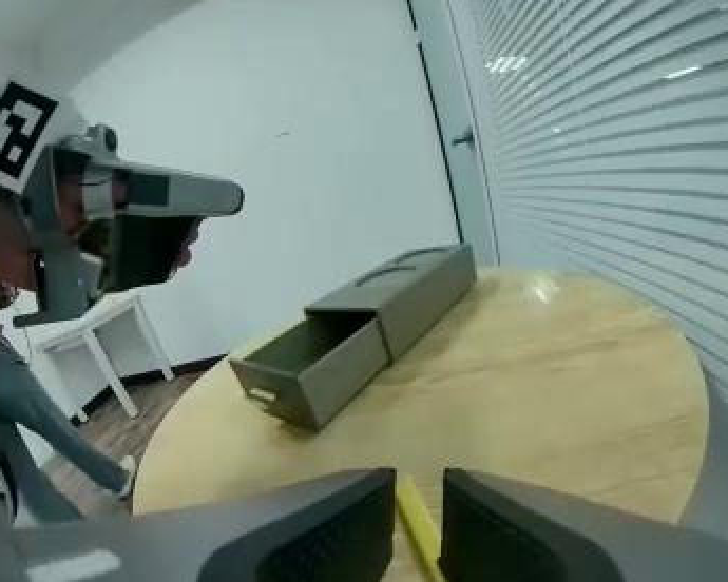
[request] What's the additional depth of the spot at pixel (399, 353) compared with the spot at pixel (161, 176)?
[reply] 15.2 centimeters
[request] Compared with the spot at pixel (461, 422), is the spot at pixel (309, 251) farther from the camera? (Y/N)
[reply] Y
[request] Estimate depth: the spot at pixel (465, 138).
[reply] 100.1 centimeters
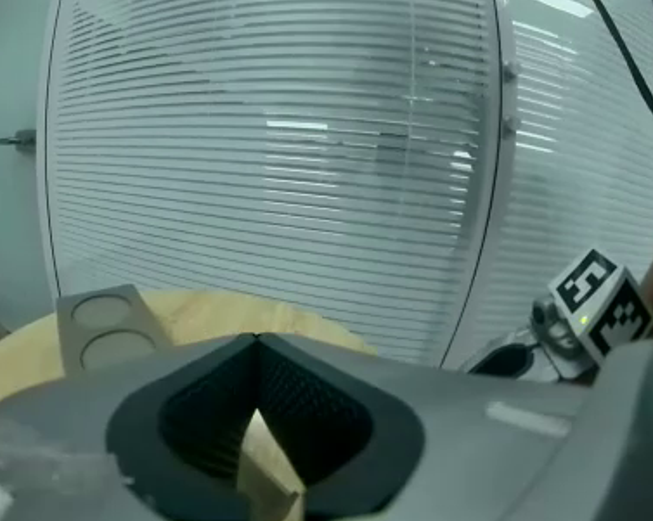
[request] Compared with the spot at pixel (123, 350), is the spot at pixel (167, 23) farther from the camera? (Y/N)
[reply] Y
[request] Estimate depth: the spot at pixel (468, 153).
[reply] 44.7 centimeters
